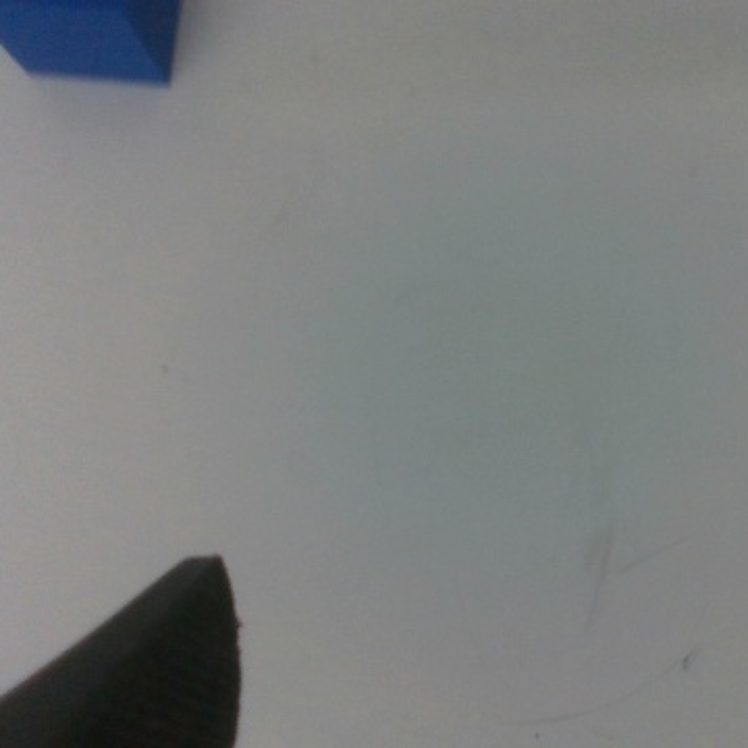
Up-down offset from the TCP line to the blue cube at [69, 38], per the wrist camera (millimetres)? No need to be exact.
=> 59 up
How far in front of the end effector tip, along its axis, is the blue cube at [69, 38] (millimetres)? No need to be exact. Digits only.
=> 227
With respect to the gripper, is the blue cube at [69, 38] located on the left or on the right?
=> left
